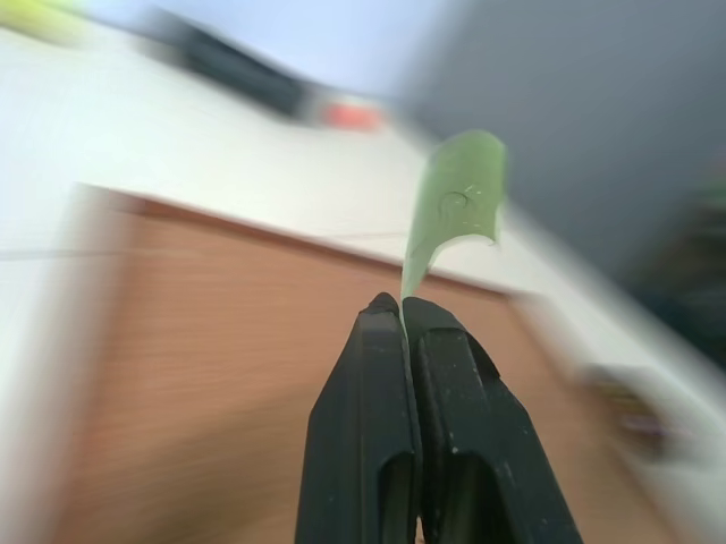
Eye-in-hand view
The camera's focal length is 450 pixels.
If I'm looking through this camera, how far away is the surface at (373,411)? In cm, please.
Approx. 6.0 centimetres.
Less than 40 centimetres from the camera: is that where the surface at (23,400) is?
Yes.
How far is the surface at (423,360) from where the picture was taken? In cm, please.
Approx. 6.9 centimetres.
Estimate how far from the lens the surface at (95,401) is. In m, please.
Approx. 0.181 metres.
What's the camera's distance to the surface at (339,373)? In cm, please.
Approx. 7.0 centimetres.
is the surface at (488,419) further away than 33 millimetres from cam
Yes.
